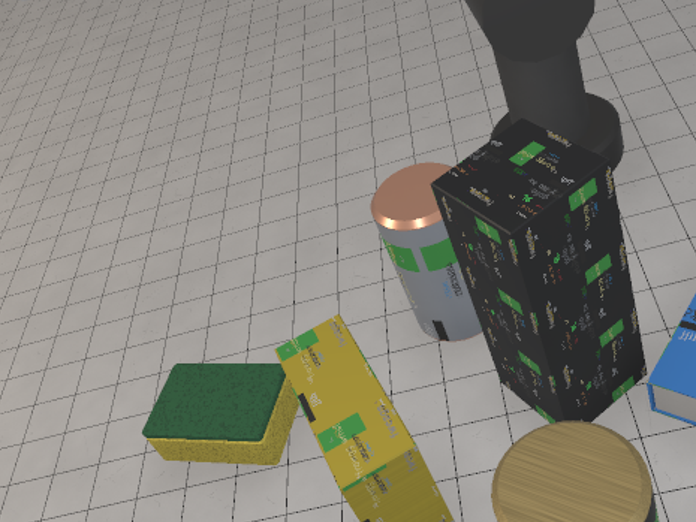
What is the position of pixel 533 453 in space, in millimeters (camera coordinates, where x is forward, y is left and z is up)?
(417, -90, -93)

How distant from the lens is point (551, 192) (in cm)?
43.5

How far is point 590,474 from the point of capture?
0.400 metres

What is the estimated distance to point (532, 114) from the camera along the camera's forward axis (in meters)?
0.672

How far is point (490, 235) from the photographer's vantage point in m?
0.446

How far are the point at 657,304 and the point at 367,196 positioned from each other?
0.291 m

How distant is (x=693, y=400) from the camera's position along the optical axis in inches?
19.90

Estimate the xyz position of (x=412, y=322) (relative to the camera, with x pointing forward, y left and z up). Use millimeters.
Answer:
(659, -49, -47)

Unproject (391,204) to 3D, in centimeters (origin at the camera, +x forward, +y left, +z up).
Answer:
(57.0, -2.9, 3.8)

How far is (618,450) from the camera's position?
0.403 metres

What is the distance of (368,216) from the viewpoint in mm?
767

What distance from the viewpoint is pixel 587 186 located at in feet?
1.438

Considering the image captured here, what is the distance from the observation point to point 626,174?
2.278ft
